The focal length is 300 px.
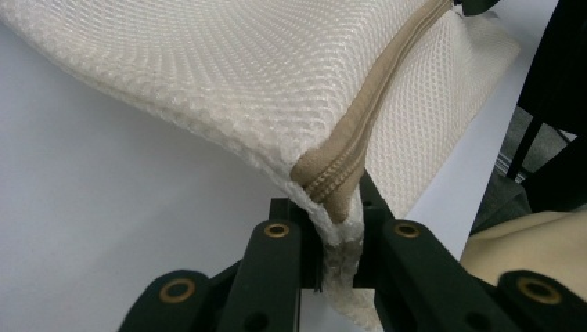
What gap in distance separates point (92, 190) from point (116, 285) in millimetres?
36

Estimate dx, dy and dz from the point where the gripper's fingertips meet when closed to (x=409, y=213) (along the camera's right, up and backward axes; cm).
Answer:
(4.1, -1.4, -1.9)

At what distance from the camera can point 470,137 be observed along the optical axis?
0.183 metres

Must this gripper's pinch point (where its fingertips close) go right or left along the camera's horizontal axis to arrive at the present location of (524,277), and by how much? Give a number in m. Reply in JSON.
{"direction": "right", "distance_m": 0.034}

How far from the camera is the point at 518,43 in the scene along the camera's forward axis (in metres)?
0.253

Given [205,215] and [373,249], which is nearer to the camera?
[373,249]

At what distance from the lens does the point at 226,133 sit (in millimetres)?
77

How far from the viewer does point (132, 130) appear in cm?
12.3

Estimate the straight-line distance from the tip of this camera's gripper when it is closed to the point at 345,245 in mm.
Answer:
39

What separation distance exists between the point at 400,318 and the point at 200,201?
0.082 meters

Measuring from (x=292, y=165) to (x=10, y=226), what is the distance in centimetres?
9.4

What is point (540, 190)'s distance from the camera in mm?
357

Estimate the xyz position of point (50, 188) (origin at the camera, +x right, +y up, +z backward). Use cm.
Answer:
(-8.4, -0.8, -10.3)

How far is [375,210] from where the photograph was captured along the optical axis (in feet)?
0.252

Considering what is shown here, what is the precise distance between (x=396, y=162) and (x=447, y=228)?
0.141 ft

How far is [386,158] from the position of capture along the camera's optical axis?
0.435 feet

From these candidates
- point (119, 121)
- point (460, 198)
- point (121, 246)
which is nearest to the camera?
point (121, 246)

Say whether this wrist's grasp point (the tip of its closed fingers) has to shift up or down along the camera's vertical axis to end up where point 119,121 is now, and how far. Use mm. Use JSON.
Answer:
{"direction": "up", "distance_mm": 26}

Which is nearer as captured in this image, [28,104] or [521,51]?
[28,104]

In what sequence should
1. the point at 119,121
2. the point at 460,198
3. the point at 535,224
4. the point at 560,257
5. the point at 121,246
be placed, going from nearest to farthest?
the point at 121,246, the point at 119,121, the point at 460,198, the point at 560,257, the point at 535,224

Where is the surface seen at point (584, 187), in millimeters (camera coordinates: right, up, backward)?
(312, -23, -320)

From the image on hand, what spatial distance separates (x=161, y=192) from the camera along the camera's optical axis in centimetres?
11.4

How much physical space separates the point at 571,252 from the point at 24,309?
271 mm

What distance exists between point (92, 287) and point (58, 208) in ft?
0.098

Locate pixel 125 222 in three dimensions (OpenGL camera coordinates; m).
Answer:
(-0.059, -0.020, -0.105)

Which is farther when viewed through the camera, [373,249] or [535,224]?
[535,224]

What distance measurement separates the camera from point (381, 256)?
0.072m
